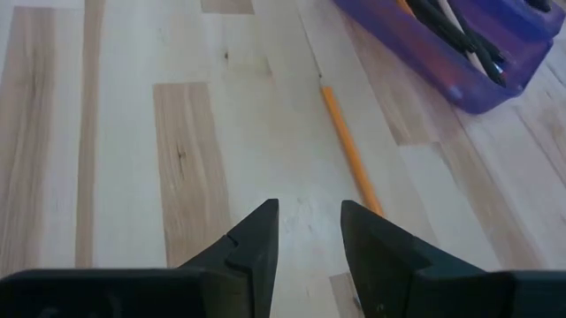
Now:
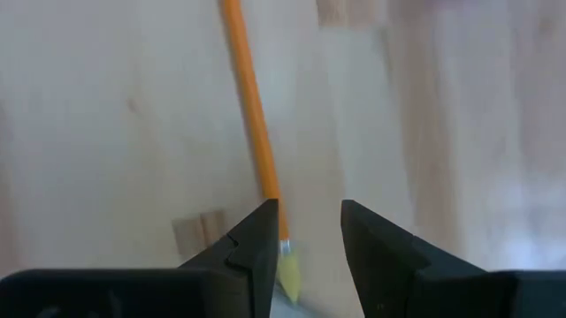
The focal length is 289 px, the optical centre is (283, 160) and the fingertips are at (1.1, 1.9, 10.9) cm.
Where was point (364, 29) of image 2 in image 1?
[424, 143]
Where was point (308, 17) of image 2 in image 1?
[388, 142]
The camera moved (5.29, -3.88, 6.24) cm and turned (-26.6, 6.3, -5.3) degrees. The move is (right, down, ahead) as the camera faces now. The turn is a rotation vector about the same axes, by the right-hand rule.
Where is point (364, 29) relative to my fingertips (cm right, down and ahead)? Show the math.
In image 1: (424, 143)
Lens distortion: small
With the camera's turn undone = (424, 143) rotated by (26.6, -6.3, 5.3) degrees = (410, 12)
Parallax in x = 410 - 364 = 46 px
Pixels from centre = 410 - 283 = 127 px
Depth = (focal length * move right - pixels from centre * move ahead) / parallax = (289 * 5.29 - 127 * 6.24) / 46 = (1528.81 - 792.48) / 46 = 736.33 / 46 = 16.0 cm
Right of the camera = (x - centre x) * depth / focal length = (364 - 283) * 16.0 / 289 = 4.5 cm
Down from the camera = (y - centre y) * depth / focal length = (29 - 160) * 16.0 / 289 = -7.3 cm
Offset = (right, down, depth) - fingertips = (4.5, -7.3, 16.0) - (1.1, 1.9, 10.9) = (3.4, -9.2, 5.1) cm
Would closing now pinch that exact spot? no
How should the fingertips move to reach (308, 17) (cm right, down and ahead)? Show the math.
In image 1: (388, 142)
Lens distortion: small
With the camera's turn undone = (388, 142) rotated by (26.6, -6.3, 5.3) degrees = (373, 6)
Parallax in x = 373 - 308 = 65 px
Pixels from centre = 373 - 283 = 90 px
Depth = (focal length * move right - pixels from centre * move ahead) / parallax = (289 * 5.29 - 90 * 6.24) / 65 = (1528.81 - 561.6) / 65 = 967.21 / 65 = 14.9 cm
Right of the camera = (x - centre x) * depth / focal length = (308 - 283) * 14.9 / 289 = 1.3 cm
Down from the camera = (y - centre y) * depth / focal length = (17 - 160) * 14.9 / 289 = -7.4 cm
Offset = (right, down, depth) - fingertips = (1.3, -7.4, 14.9) - (1.1, 1.9, 10.9) = (0.2, -9.3, 4.0) cm
Would closing now pinch that exact spot? no
